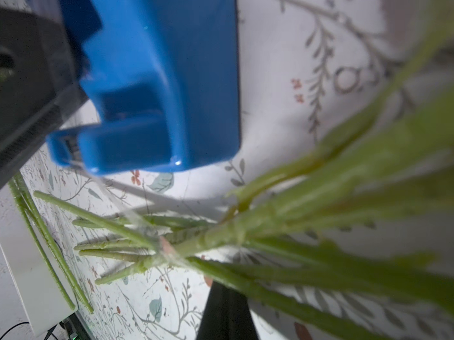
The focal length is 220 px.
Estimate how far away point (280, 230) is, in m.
0.07
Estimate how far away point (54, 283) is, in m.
0.35
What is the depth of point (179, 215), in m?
0.11
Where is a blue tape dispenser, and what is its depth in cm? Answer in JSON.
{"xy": [151, 30], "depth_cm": 4.9}
